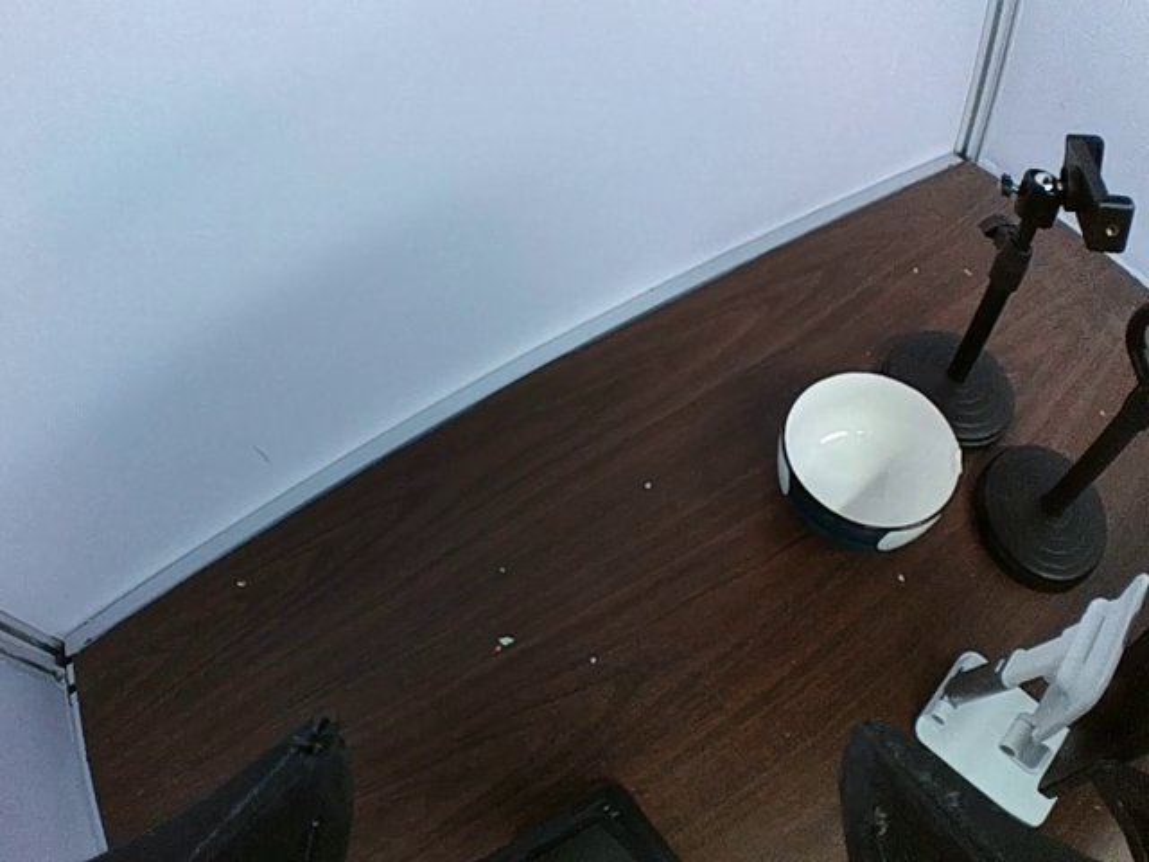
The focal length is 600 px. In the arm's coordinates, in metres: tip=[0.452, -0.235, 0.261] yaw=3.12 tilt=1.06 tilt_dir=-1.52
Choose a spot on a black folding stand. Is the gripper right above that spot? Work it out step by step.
Black folding stand: pixel (952, 369)
Going straight down, the gripper lands at: (646, 810)
Offset right in the image ≈ 0.241 m
Offset up in the image ≈ 0.270 m
Image right, in the arm's axes = (cos(yaw), sin(yaw)) = (cos(3.12), sin(3.12)) = (-1.000, 0.022)
Image up, in the arm's axes = (-sin(yaw), cos(yaw)) = (-0.022, -1.000)
Move = offset right × image right + offset up × image up = 0.241 × (-1.000, 0.022) + 0.270 × (-0.022, -1.000) = (-0.247, -0.265) m
New position = tip + move = (0.452, -0.235) + (-0.247, -0.265) = (0.205, -0.500) m
Distance to move = √((-0.247)² + (-0.265)²) = 0.362 m
Lined up (within 0.02 m)? 0.362 ≥ 0.02, so no
